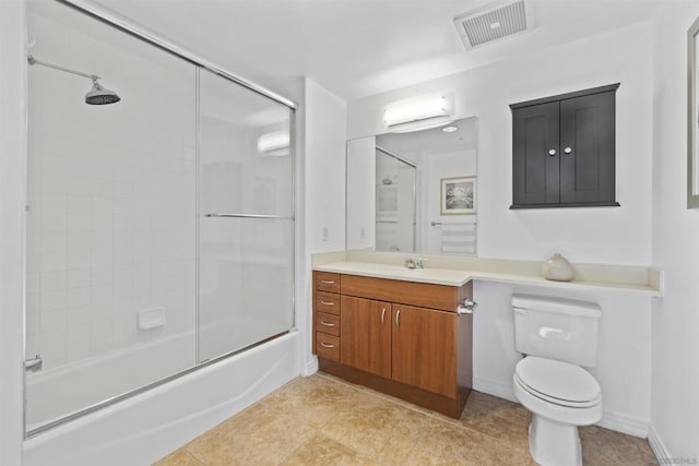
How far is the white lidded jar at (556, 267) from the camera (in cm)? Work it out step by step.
Endpoints: (542, 268), (573, 268)
Actual size ≈ 18.9 cm
Apparent size = 573 - 542 = 31 px
Focal length ≈ 320 px
Distance from the camera = focal length * actual size / apparent size = 320 * 18.9 / 31 = 195.1 cm
